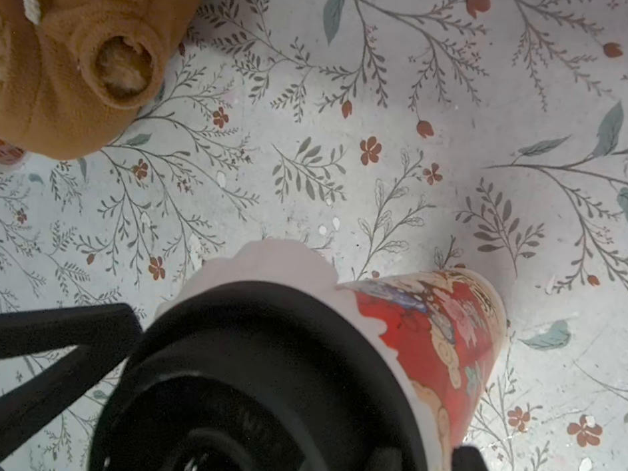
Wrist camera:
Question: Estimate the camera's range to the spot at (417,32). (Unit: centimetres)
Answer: about 26.7 centimetres

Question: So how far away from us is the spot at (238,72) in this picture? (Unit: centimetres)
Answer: about 34.9 centimetres

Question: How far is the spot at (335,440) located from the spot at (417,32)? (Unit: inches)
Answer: about 9.4 inches

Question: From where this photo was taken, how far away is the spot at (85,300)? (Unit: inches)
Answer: about 18.1 inches

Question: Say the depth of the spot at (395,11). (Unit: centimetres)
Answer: about 27.5 centimetres

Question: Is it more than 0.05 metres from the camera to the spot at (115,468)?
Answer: yes

